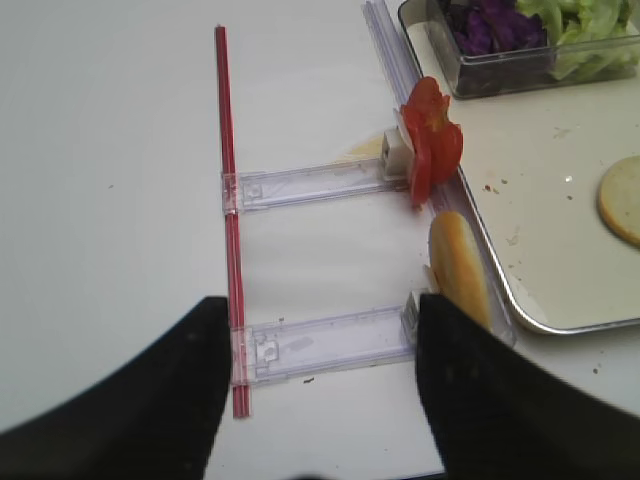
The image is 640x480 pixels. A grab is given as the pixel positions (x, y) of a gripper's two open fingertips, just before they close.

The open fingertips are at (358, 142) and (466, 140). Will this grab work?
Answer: Yes

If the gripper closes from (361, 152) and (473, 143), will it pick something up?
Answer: Yes

